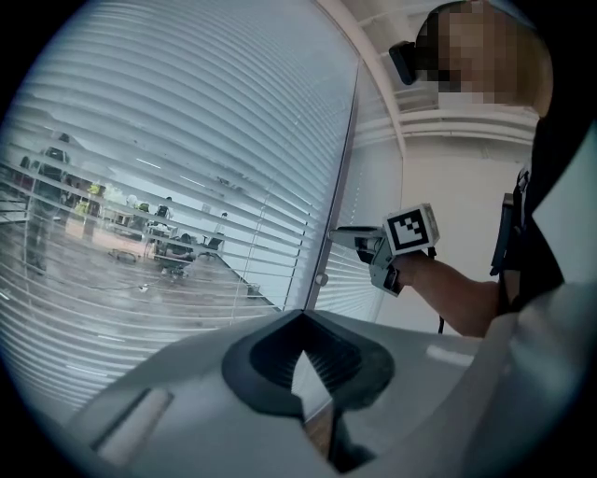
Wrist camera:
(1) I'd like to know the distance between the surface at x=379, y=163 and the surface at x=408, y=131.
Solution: 126.2 cm
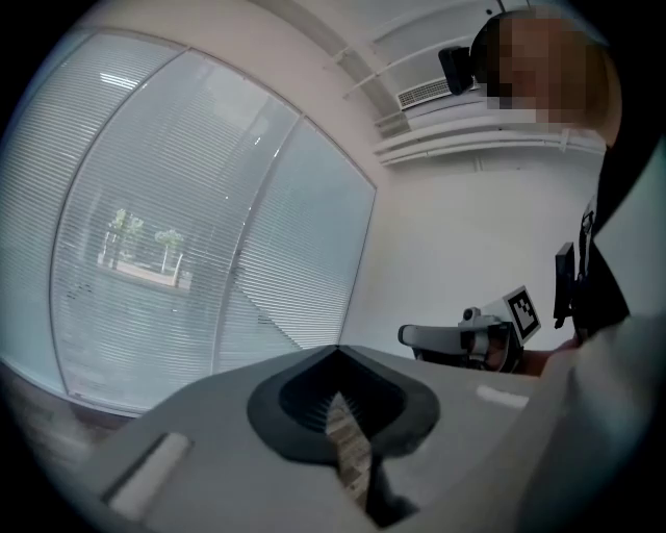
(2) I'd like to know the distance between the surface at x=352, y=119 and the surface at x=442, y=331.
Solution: 202.5 cm
